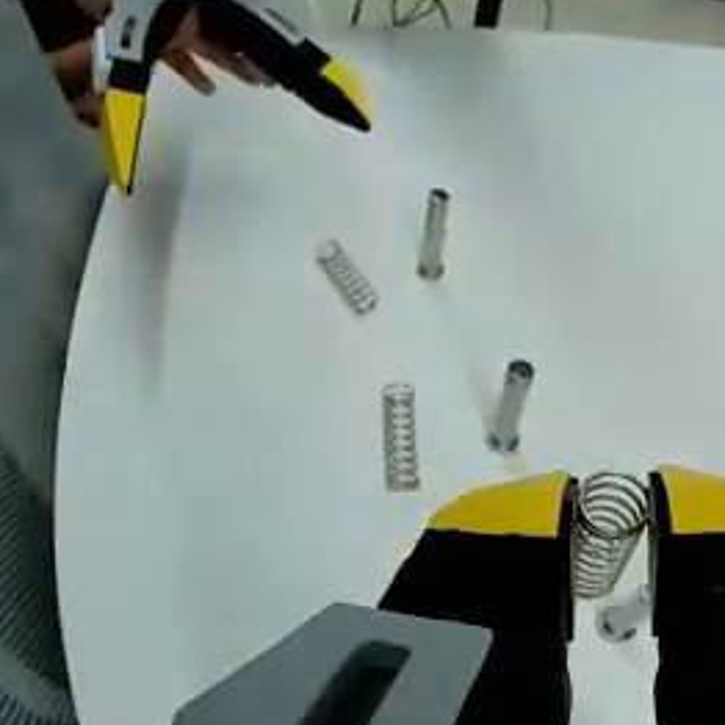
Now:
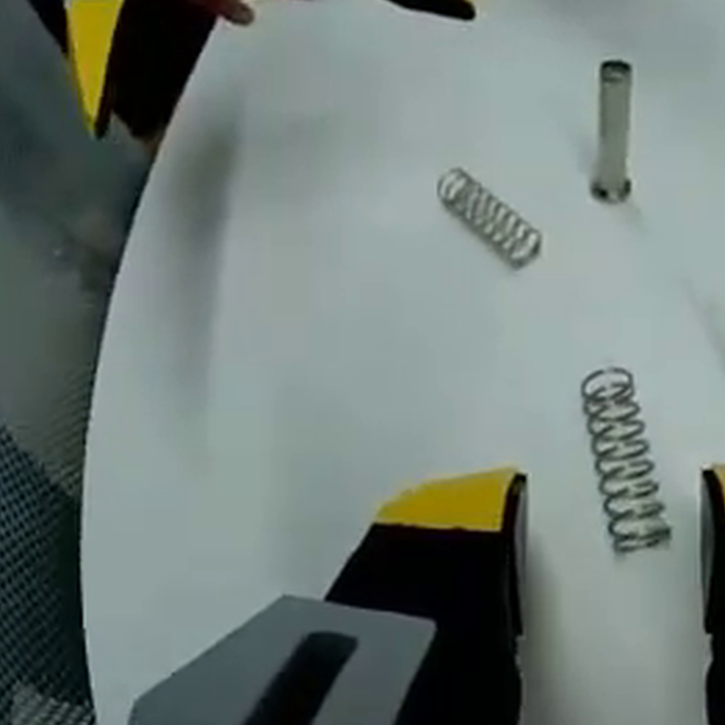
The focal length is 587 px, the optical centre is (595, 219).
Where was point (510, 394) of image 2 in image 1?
[345, 394]
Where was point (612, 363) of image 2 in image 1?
[408, 386]
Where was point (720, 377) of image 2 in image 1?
[472, 405]
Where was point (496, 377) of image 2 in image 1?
[338, 383]
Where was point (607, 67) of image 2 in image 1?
[434, 194]
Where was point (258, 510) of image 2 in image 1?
[188, 443]
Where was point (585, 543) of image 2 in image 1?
[374, 484]
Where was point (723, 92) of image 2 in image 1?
[536, 205]
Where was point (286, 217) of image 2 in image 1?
[213, 253]
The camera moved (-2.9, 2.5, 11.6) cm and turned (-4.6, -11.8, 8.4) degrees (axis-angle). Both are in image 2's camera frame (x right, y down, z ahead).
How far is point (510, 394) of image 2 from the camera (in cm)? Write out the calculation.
In image 1: (345, 394)
Lens distortion: too large to triangulate
Estimated depth ≈ 16.7 cm
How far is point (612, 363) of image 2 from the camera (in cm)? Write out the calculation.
In image 1: (408, 386)
Lens distortion: too large to triangulate
Estimated depth ≈ 17.6 cm
